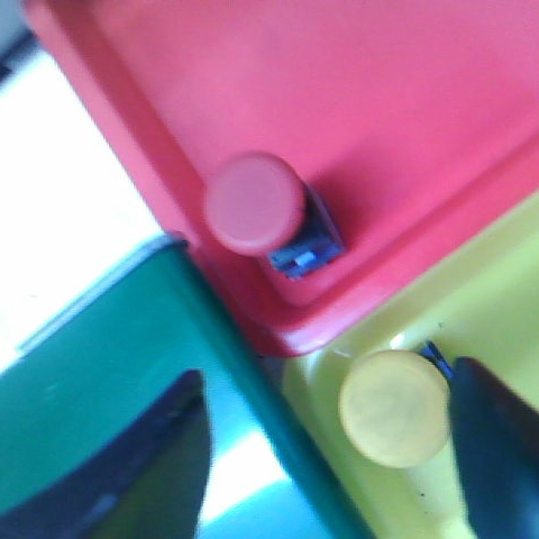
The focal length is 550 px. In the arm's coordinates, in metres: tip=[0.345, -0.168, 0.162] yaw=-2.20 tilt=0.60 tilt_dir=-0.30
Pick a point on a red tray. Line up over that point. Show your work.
Red tray: at (423, 115)
Spot straight below the gripper: (383, 394)
Gap right in the image ≈ 0.017 m
Gap up in the image ≈ 0.128 m
Image right, in the arm's axes = (cos(yaw), sin(yaw)) = (cos(-2.20), sin(-2.20)) = (-0.589, -0.808)
Image up, in the arm's axes = (-sin(yaw), cos(yaw)) = (0.808, -0.589)
Move = gap right × image right + gap up × image up = 0.017 × (-0.589, -0.808) + 0.128 × (0.808, -0.589) = (0.093, -0.089) m
Target = tip + move = (0.345, -0.168) + (0.093, -0.089) = (0.438, -0.257) m
Length of the move = √(0.093² + (-0.089)²) = 0.129 m
Lined up before the move (within 0.02 m)? 0.129 ≥ 0.02, so no
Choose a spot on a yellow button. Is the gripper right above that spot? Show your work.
Yellow button: at (394, 393)
Spot straight below the gripper: (383, 394)
Gap right in the image ≈ 0.004 m
Gap up in the image ≈ 0.000 m
Image right, in the arm's axes = (cos(yaw), sin(yaw)) = (cos(-2.20), sin(-2.20)) = (-0.589, -0.808)
Image up, in the arm's axes = (-sin(yaw), cos(yaw)) = (0.808, -0.589)
Move = gap right × image right + gap up × image up = 0.004 × (-0.589, -0.808) + 0.000 × (0.808, -0.589) = (-0.002, -0.003) m
Target = tip + move = (0.345, -0.168) + (-0.002, -0.003) = (0.343, -0.171) m
Length of the move = √((-0.002)² + (-0.003)²) = 0.004 m
Lined up (within 0.02 m)? 0.004 < 0.02, so yes
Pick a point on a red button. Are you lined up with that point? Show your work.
Red button: at (256, 193)
Spot straight below the gripper: (383, 394)
Gap right in the image ≈ -0.041 m
Gap up in the image ≈ 0.072 m
Image right, in the arm's axes = (cos(yaw), sin(yaw)) = (cos(-2.20), sin(-2.20)) = (-0.589, -0.808)
Image up, in the arm's axes = (-sin(yaw), cos(yaw)) = (0.808, -0.589)
Move = gap right × image right + gap up × image up = -0.041 × (-0.589, -0.808) + 0.072 × (0.808, -0.589) = (0.082, -0.009) m
Target = tip + move = (0.345, -0.168) + (0.082, -0.009) = (0.427, -0.177) m
Length of the move = √(0.082² + (-0.009)²) = 0.082 m
Lined up (within 0.02 m)? 0.082 ≥ 0.02, so no
